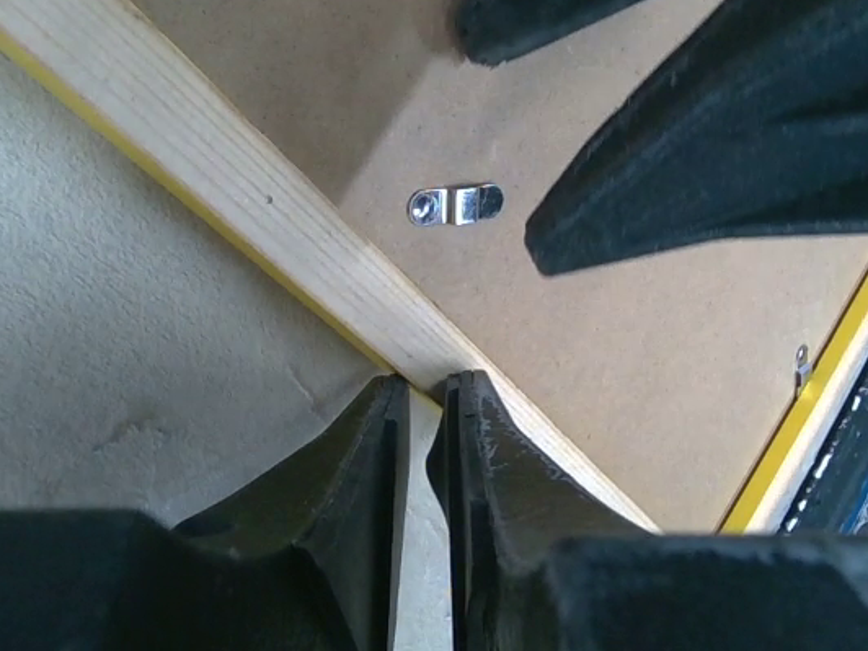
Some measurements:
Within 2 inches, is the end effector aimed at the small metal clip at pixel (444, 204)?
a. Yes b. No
a
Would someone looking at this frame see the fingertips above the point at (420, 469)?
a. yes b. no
a
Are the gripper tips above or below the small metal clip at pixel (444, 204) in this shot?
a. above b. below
b
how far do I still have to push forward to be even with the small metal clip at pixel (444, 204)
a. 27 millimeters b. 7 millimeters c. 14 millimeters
a
